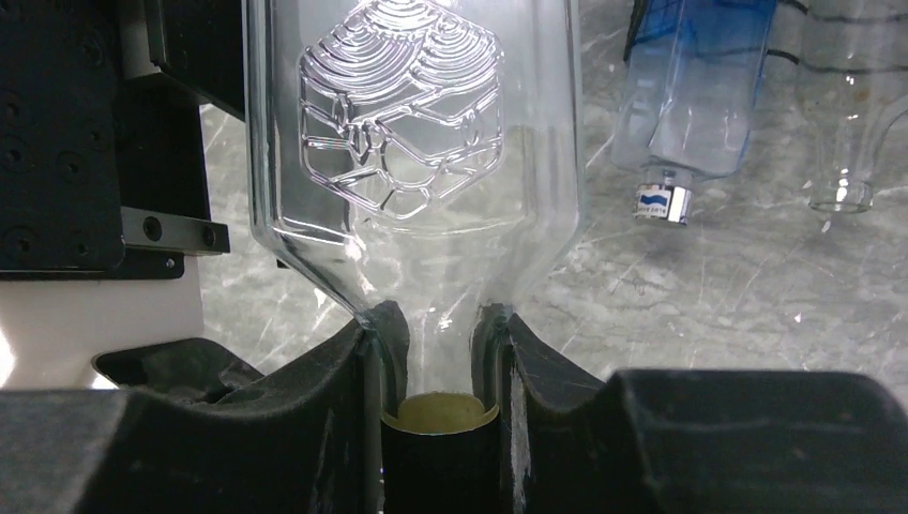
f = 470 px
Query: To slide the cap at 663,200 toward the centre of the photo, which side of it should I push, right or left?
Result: right
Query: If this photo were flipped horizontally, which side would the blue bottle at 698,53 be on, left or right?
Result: left
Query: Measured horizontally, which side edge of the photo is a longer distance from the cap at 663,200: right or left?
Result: left
